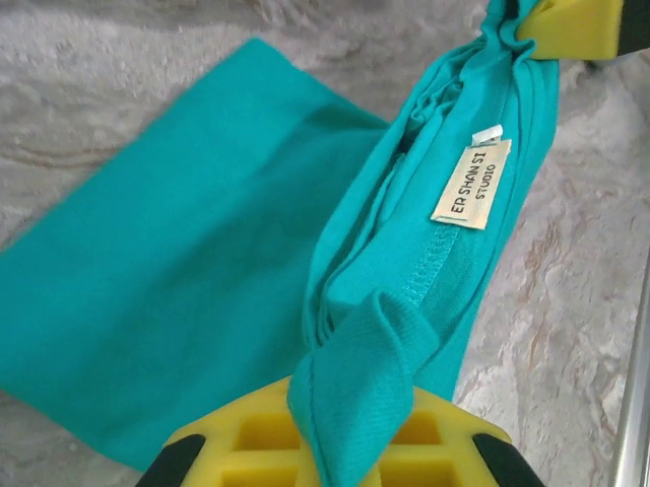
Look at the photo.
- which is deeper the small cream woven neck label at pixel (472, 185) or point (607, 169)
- point (607, 169)
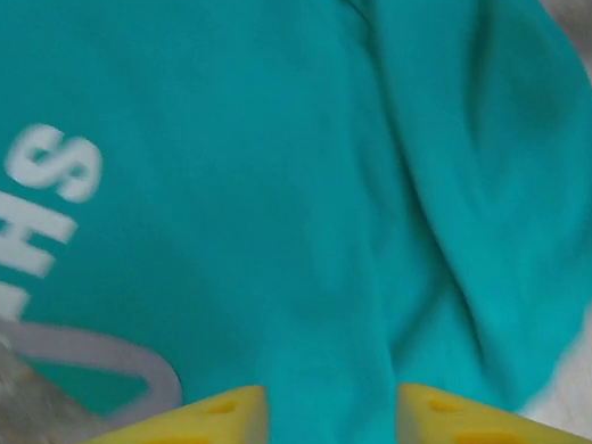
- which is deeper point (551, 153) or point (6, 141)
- point (551, 153)
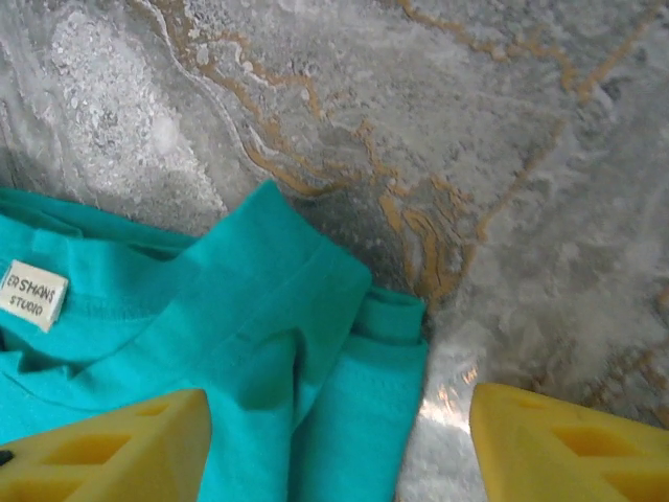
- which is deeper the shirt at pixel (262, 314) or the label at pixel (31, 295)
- the label
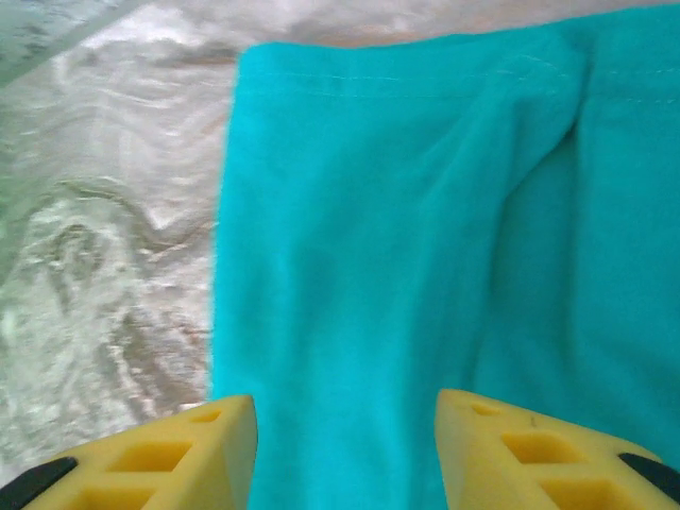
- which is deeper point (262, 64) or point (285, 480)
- point (262, 64)
